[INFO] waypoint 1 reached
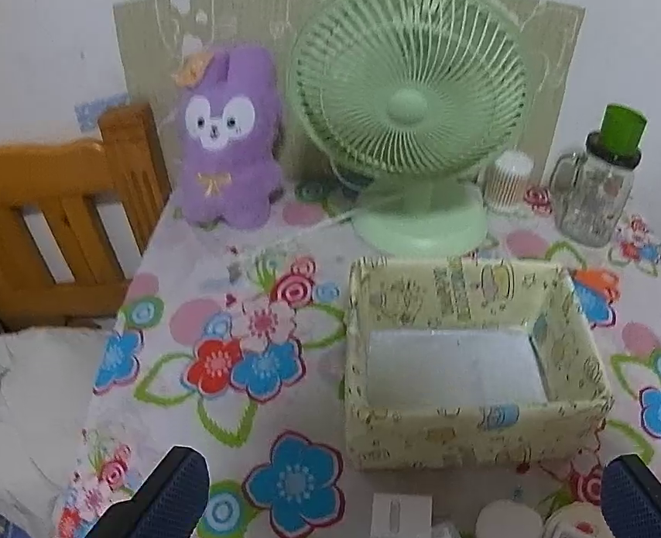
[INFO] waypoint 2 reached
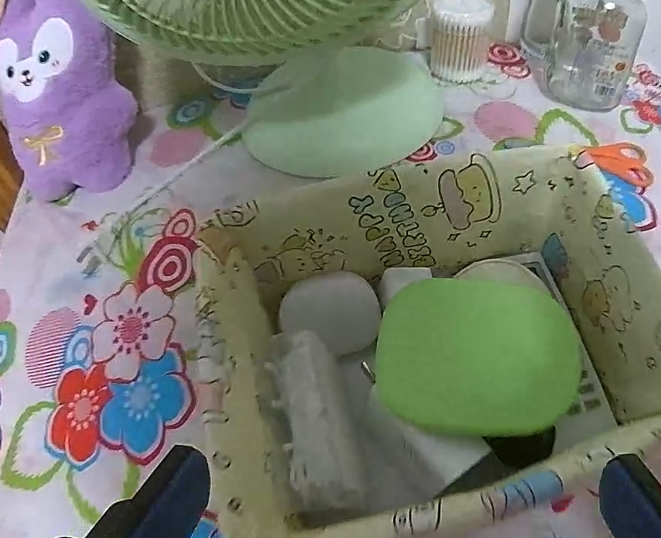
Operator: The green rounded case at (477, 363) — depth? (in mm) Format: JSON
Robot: {"estimate_mm": 194}
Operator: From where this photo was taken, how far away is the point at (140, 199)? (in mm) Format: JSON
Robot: {"estimate_mm": 380}
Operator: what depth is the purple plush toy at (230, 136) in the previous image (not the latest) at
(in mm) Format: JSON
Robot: {"estimate_mm": 541}
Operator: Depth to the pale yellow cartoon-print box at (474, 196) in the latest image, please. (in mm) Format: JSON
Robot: {"estimate_mm": 231}
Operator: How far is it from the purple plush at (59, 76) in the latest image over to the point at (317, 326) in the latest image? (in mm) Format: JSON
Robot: {"estimate_mm": 298}
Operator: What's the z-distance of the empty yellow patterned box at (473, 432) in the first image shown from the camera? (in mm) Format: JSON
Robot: {"estimate_mm": 305}
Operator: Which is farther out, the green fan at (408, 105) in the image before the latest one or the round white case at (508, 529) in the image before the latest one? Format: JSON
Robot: {"estimate": "green fan"}
